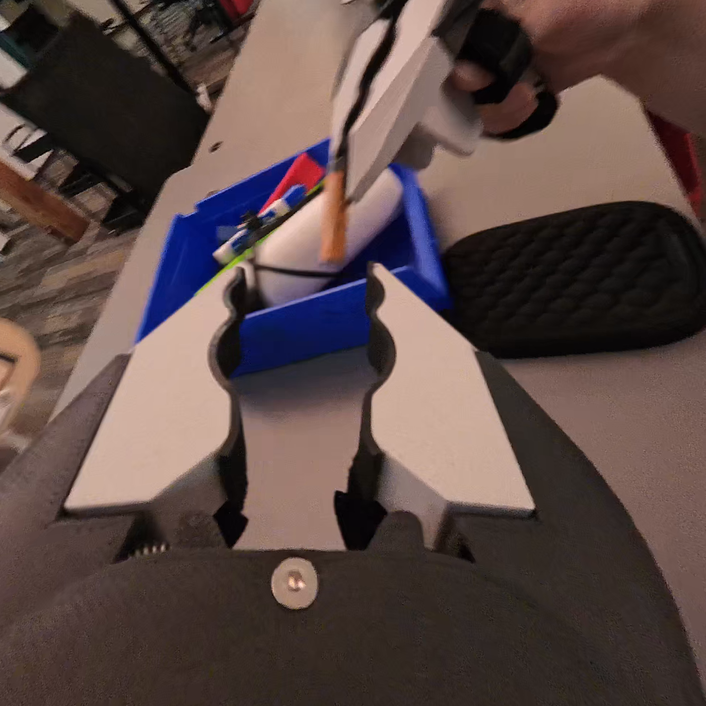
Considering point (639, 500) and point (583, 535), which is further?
point (639, 500)

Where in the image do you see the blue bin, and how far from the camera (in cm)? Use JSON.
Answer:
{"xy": [296, 323], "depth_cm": 34.0}

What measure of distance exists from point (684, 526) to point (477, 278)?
0.659ft

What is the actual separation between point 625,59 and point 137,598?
0.292m

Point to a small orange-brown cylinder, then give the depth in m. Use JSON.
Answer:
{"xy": [333, 220], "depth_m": 0.163}

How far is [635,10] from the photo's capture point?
0.589 feet

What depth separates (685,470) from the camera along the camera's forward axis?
268mm

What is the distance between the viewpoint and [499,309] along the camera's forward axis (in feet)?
1.096

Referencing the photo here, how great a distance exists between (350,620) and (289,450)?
13.18 inches

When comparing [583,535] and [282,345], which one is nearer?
[583,535]

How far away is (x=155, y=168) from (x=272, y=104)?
0.345 m

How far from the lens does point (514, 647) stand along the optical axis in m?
0.051

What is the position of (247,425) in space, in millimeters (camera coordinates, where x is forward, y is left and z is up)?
(408, 109, -70)

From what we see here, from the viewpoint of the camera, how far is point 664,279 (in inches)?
11.68

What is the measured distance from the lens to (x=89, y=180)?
200.7 cm

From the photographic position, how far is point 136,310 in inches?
23.33

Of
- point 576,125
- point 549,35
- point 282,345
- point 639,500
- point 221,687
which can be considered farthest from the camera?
point 576,125

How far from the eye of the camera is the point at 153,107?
94.8 centimetres

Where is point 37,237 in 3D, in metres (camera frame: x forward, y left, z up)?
(3.135, 2.790, 1.023)

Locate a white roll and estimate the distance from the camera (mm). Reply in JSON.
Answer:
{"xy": [296, 251], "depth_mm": 353}
